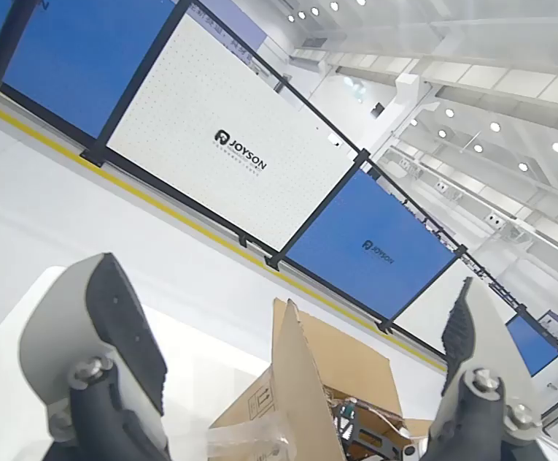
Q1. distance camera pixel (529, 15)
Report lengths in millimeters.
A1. 5905 mm, roughly.

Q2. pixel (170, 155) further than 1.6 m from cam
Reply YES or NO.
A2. YES

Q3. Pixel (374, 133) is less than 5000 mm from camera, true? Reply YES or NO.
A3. NO

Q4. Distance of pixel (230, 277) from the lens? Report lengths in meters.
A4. The camera is 2.337 m from pixel (230, 277).

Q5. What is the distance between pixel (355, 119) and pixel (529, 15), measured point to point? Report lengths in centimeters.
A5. I'd say 340.3 cm.

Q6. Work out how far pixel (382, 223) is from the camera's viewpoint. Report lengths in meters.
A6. Roughly 2.949 m.

